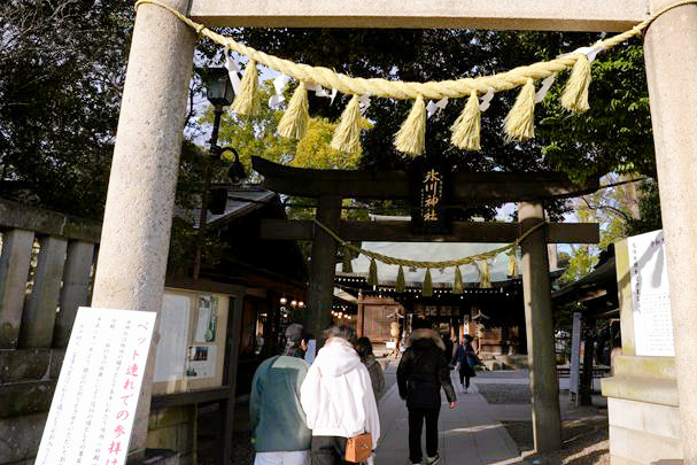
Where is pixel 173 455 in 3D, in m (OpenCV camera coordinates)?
(-1.16, 1.52, 4.12)

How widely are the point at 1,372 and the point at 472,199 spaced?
6.40 meters

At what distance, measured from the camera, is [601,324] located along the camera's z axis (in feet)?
50.0

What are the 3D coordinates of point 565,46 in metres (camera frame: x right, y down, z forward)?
(2.76, -2.37, 6.49)

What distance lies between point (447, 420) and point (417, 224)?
5.05 metres

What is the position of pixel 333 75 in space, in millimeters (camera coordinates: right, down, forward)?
(-95, -1185, 4093)

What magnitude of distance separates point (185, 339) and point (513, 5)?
4322mm

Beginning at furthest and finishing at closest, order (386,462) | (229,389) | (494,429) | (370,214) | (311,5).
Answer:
(370,214) → (494,429) → (386,462) → (229,389) → (311,5)

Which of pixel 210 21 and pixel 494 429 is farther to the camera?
pixel 494 429

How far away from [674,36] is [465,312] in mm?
20967

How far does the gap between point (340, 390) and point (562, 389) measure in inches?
596

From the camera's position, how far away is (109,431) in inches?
132

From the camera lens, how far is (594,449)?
7637mm

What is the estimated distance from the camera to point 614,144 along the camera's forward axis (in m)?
5.65

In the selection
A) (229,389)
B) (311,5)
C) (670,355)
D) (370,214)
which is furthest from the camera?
(370,214)

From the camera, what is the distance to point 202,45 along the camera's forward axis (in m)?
8.25

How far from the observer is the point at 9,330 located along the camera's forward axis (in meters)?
4.61

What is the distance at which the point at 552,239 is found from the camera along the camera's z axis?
8392 millimetres

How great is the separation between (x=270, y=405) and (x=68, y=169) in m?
4.47

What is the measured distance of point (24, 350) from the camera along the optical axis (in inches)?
182

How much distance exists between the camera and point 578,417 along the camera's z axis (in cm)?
1101

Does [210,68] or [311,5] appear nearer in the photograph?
[311,5]

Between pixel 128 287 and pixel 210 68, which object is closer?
pixel 128 287
